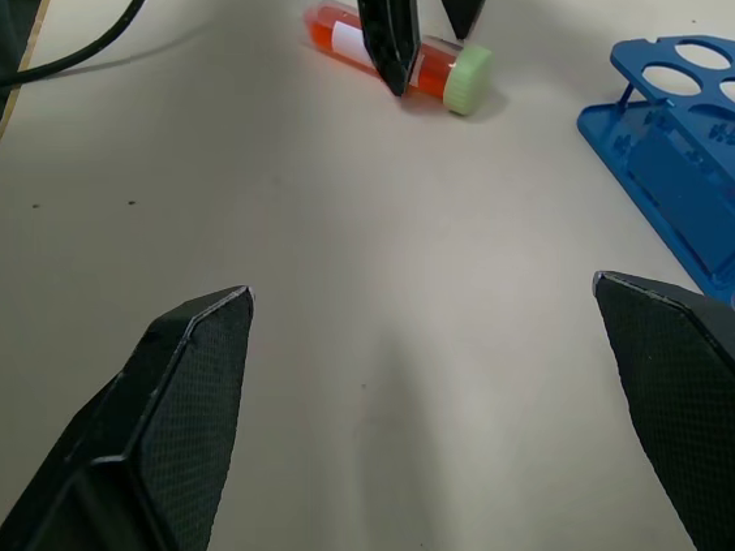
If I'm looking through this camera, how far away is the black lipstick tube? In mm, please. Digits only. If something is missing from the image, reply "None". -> None
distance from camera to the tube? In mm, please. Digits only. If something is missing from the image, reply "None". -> 251
